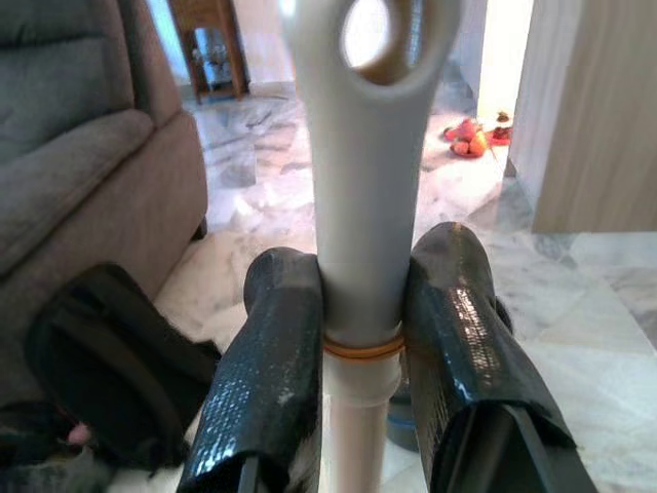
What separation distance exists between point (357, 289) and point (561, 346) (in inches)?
43.41

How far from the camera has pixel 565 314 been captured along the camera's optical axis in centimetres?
108.6

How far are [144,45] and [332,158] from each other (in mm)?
1288

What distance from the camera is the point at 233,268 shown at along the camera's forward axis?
4.592ft

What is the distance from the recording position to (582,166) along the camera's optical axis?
120.8cm

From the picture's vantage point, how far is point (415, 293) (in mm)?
81

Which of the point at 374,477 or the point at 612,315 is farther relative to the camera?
the point at 612,315

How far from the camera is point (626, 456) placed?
2.666 ft

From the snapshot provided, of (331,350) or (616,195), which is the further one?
(616,195)

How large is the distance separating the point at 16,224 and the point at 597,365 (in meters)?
1.26

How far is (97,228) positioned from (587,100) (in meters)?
1.24

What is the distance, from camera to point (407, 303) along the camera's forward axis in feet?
0.28

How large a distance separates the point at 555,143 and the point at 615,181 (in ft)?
0.72

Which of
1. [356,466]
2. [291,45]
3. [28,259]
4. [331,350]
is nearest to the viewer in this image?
[291,45]

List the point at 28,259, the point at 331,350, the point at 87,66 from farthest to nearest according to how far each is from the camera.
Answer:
the point at 87,66, the point at 28,259, the point at 331,350

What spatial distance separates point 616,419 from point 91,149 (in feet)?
4.12

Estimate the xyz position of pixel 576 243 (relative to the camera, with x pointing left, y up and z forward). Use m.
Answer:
(-0.766, 0.004, 1.305)

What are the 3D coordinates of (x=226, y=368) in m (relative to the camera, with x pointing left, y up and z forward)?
(0.016, -0.018, 0.062)

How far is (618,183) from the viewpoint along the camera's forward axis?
122.0 centimetres

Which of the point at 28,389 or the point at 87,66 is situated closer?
the point at 28,389

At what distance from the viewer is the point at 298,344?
0.07 m

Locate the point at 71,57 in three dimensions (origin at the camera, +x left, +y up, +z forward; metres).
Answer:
(0.610, 0.443, 0.988)

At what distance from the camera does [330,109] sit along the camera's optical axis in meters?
0.07
